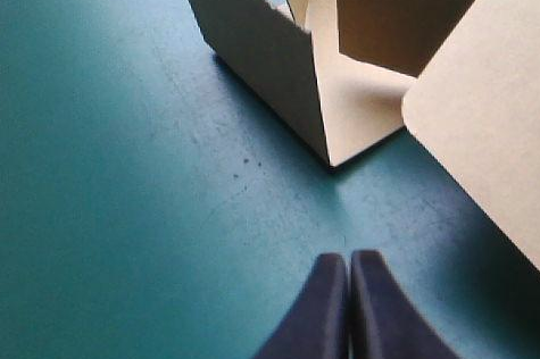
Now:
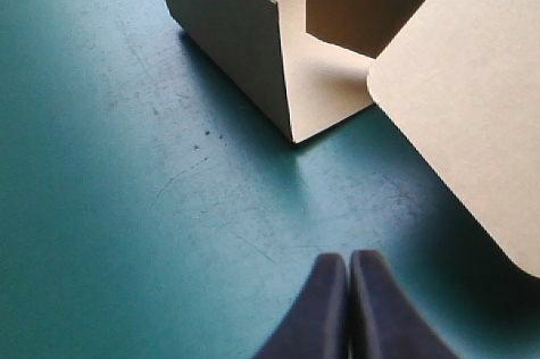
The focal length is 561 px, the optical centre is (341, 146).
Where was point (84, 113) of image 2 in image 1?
[126, 144]
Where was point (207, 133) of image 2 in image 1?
[246, 161]
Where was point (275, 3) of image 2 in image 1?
[308, 34]
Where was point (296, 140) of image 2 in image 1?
[333, 163]
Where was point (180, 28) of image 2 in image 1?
[214, 53]
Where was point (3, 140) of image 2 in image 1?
[51, 175]
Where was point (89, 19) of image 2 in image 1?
[125, 47]
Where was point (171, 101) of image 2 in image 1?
[208, 129]
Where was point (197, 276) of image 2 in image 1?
[243, 311]
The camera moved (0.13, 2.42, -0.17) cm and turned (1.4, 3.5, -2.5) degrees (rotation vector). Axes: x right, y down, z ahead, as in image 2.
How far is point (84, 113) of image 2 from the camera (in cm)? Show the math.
Match in image 1: (126, 144)
Lens distortion: small
Corrected for the turn = (126, 144) rotated by (-1.4, -3.5, 2.5) degrees = (86, 147)
Disparity in y = 147 - 113 = 34 px
Pixels from centre = 147 - 146 = 1 px
Depth = (focal length * move down - pixels from centre * move ahead) / disparity = (561 * 2.42 - 1 * (-0.17)) / 34 = (1357.62 - (-0.17)) / 34 = 1357.79 / 34 = 39.9 cm
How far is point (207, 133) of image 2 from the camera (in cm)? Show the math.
Match in image 1: (246, 161)
Lens distortion: small
Corrected for the turn = (246, 161) rotated by (-1.4, -3.5, 2.5) degrees = (209, 170)
Disparity in y = 170 - 133 = 37 px
Pixels from centre = 170 - 146 = 24 px
Depth = (focal length * move down - pixels from centre * move ahead) / disparity = (561 * 2.42 - 24 * (-0.17)) / 37 = (1357.62 - (-4.08)) / 37 = 1361.7 / 37 = 36.8 cm
